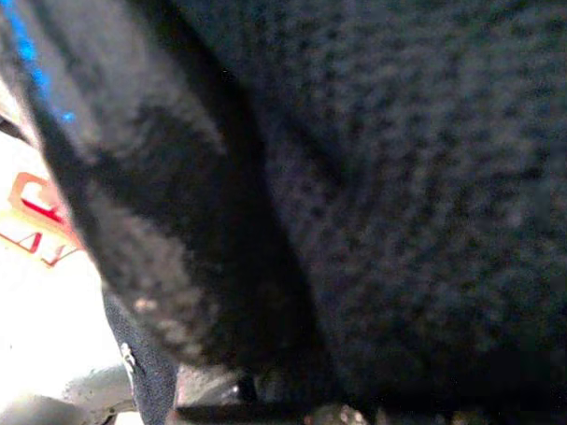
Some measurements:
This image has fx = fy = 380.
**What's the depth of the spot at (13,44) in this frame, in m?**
0.074 m

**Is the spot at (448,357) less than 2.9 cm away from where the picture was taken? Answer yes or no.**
no

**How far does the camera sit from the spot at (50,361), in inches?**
8.4 in

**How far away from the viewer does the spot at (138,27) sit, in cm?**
6.7 cm

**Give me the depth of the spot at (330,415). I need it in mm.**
69 mm

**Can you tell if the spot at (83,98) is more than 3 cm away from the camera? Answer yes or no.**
yes

